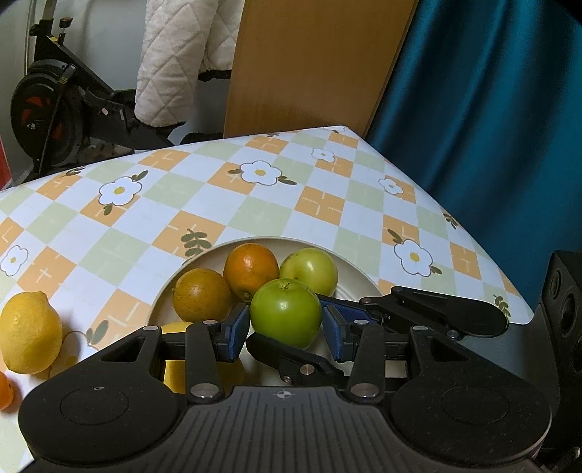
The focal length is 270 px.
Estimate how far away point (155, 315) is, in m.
0.170
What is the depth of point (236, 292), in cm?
19.3
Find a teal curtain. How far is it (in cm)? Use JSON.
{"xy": [491, 127], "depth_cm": 34.3}
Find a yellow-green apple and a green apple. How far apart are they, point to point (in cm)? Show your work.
Yellow-green apple: pixel (309, 269), depth ≈ 19.9 cm
Green apple: pixel (286, 309), depth ≈ 14.0 cm
Difference across the image ≈ 2.4 cm
Depth difference = 19.9 − 14.0 = 5.9 cm
Straight-line distance = √(difference across the image² + depth difference²) = √(2.4² + 5.9²) = 6.4 cm
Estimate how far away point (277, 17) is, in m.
0.359
